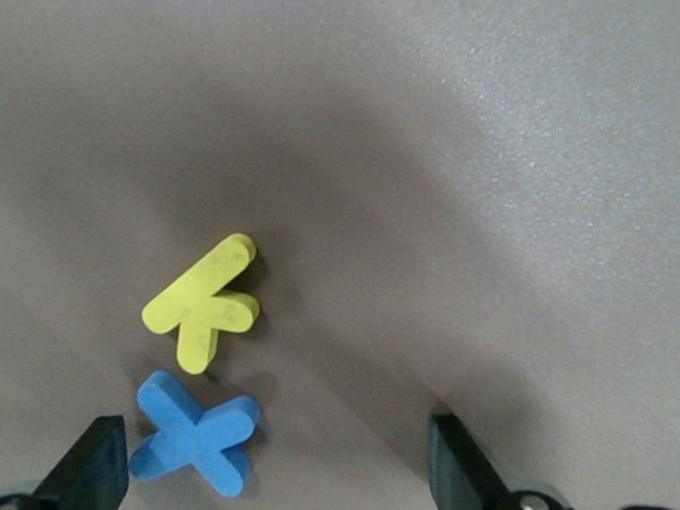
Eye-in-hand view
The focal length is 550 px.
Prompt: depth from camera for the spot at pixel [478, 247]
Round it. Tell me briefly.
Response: 0.13m.

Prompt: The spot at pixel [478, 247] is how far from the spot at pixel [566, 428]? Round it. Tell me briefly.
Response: It's about 0.05m.

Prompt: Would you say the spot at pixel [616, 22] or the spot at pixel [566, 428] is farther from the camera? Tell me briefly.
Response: The spot at pixel [566, 428] lies farther out.

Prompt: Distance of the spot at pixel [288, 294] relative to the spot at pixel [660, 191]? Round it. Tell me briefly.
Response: The distance is about 0.09m.

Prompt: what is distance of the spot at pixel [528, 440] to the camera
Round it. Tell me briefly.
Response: Roughly 0.14m from the viewpoint.

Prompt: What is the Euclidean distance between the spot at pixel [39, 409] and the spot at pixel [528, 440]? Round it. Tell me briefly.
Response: Roughly 0.13m in a straight line.

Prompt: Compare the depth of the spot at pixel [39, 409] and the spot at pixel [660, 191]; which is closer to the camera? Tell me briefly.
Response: The spot at pixel [660, 191], it seems.

